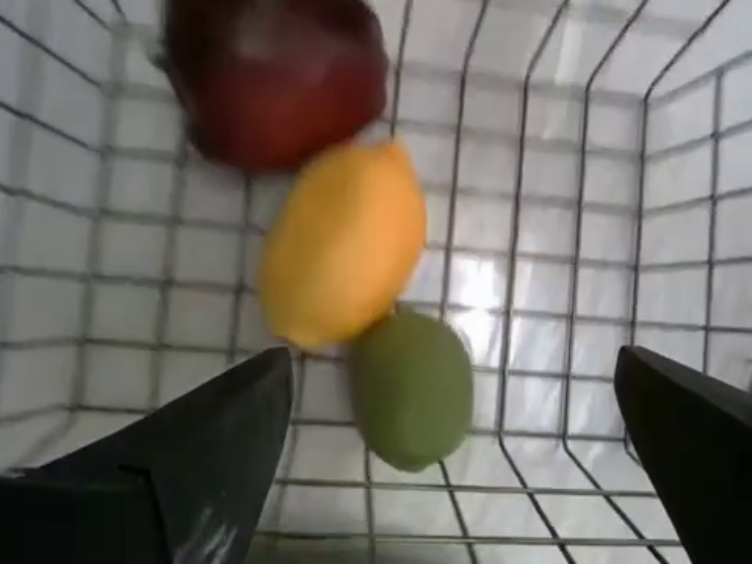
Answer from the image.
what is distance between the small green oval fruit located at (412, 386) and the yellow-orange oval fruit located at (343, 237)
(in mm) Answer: 57
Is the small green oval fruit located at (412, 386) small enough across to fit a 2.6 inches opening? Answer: yes
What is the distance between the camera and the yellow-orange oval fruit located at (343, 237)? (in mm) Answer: 166
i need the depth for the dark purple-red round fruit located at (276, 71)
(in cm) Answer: 15.8
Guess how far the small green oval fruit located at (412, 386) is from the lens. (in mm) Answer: 179
